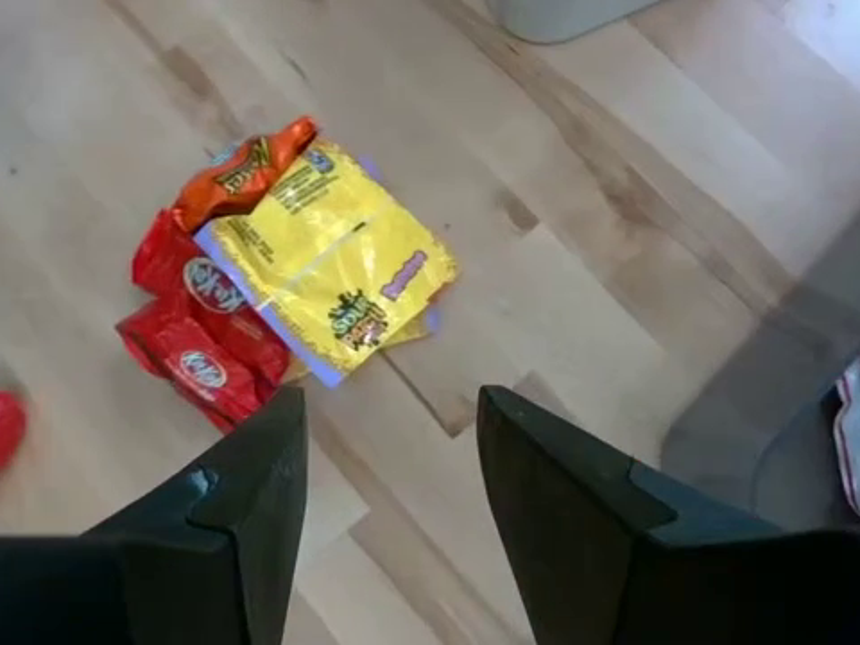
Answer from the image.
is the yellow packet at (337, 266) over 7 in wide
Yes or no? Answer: no
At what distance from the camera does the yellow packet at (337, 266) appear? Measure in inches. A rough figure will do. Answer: 9
